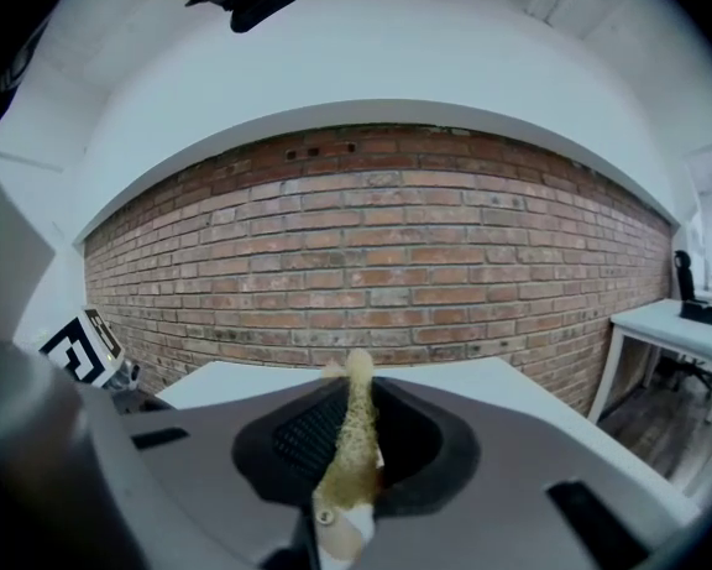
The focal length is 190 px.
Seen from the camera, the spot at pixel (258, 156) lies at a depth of 52.2 centimetres.
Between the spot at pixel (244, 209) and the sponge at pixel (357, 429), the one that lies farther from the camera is the spot at pixel (244, 209).
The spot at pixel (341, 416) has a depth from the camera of 9.6 centimetres.
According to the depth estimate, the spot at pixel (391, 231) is 50.8 centimetres from the camera.
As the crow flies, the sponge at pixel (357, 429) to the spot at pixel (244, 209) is 66.6 centimetres.
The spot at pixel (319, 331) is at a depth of 54.4 centimetres.
